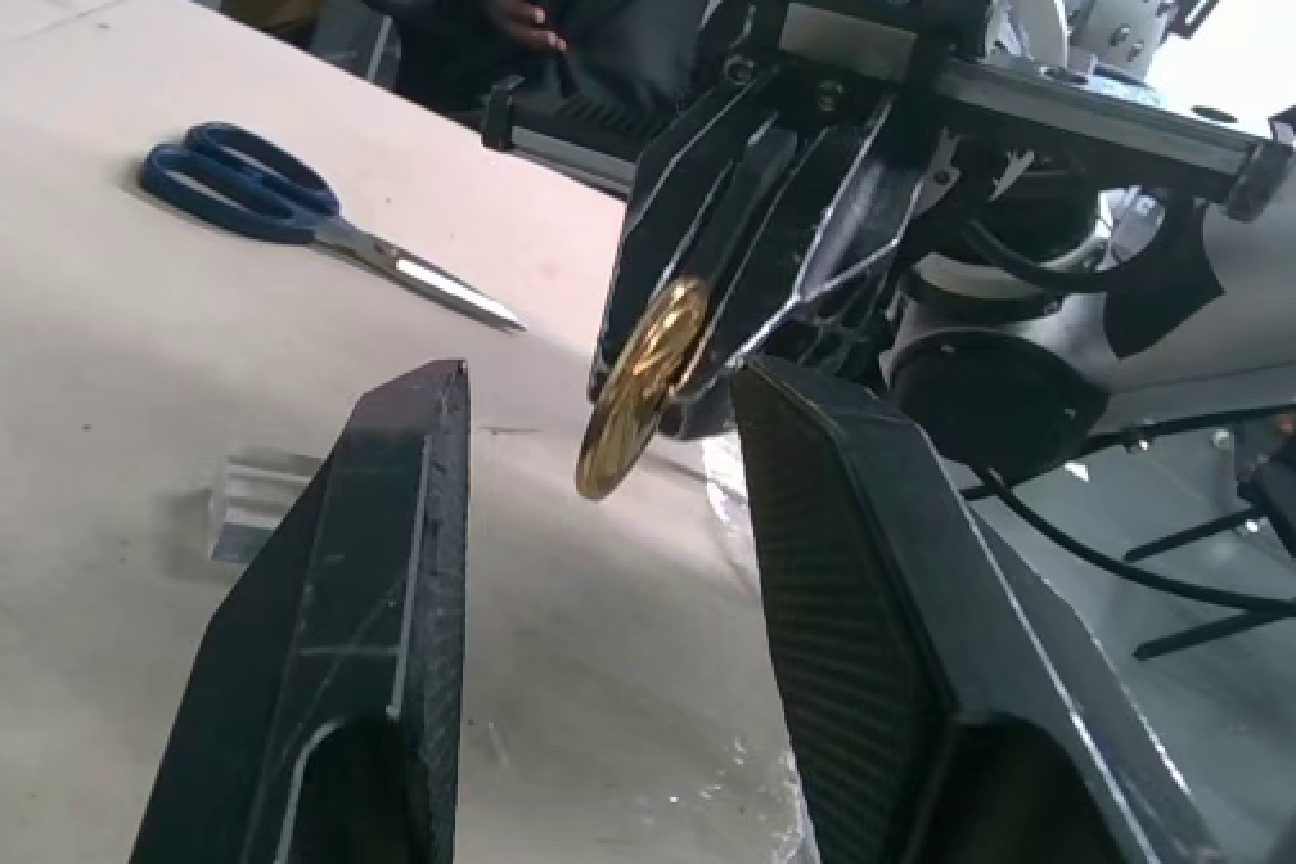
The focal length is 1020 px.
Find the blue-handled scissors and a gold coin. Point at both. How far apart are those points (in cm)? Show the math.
Blue-handled scissors: at (232, 178), depth ~ 43.1 cm
Gold coin: at (639, 389), depth ~ 9.5 cm
Gap across the image ~ 14.8 cm
Depth gap = 43.1 - 9.5 = 33.6 cm
Distance = sqrt(gap across the image**2 + depth gap**2) = sqrt(14.8**2 + 33.6**2) = 36.7 cm
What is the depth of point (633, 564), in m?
0.345
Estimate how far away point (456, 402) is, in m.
0.091
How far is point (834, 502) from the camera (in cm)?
7.2
